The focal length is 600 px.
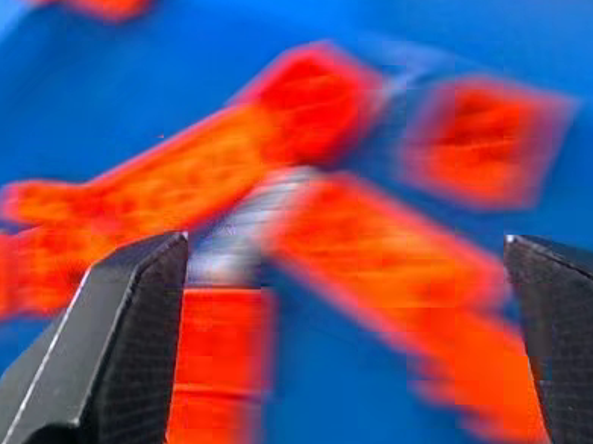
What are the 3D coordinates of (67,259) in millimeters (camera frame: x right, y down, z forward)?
(-73, 12, 186)

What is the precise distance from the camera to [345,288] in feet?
0.547

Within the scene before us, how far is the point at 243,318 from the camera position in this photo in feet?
0.549

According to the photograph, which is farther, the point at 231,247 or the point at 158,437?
the point at 231,247

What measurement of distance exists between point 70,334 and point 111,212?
12.9cm

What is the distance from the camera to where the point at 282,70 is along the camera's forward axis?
0.648 feet

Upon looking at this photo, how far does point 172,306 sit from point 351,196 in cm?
9.9

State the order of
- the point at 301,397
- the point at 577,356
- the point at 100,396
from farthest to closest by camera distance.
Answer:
1. the point at 301,397
2. the point at 577,356
3. the point at 100,396

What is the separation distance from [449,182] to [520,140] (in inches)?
0.98

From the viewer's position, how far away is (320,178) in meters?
0.185

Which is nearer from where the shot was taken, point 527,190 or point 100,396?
point 100,396

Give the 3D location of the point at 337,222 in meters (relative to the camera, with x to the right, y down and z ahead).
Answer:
(0.012, 0.000, 0.175)

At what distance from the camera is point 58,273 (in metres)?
0.185

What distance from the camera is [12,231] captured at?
0.199 metres

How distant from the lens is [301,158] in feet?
0.613

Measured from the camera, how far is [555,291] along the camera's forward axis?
0.088m

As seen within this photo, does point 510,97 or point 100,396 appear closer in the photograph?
point 100,396

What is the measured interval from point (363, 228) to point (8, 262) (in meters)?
0.117

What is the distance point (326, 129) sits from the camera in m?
0.187

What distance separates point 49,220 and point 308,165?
0.087 m

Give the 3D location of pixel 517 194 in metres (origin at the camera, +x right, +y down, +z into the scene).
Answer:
(0.062, -0.008, 0.173)

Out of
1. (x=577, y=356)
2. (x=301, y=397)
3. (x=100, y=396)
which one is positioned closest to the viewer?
(x=100, y=396)
